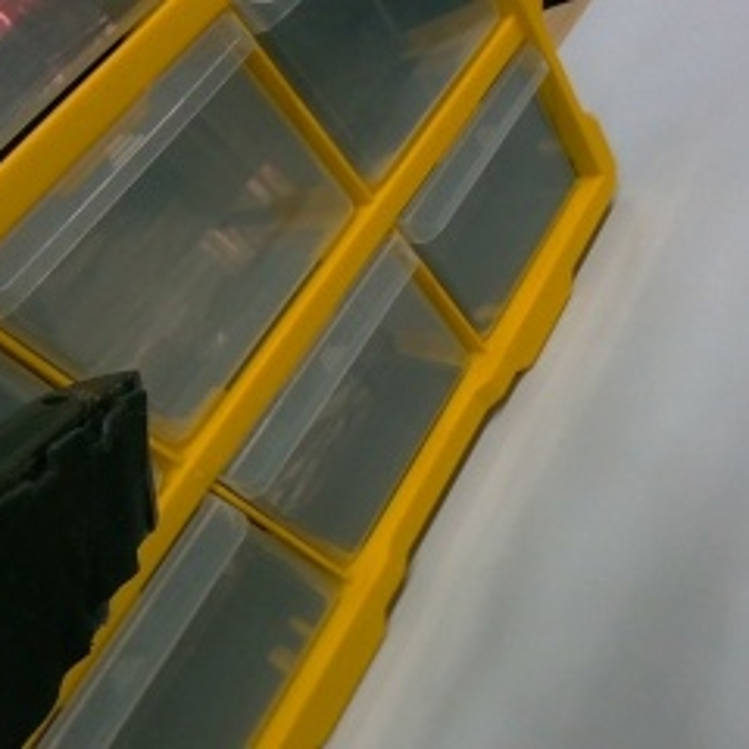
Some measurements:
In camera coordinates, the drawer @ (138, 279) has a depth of 8 in.
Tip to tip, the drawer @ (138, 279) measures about 4 in.
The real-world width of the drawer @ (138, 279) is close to 3 in.
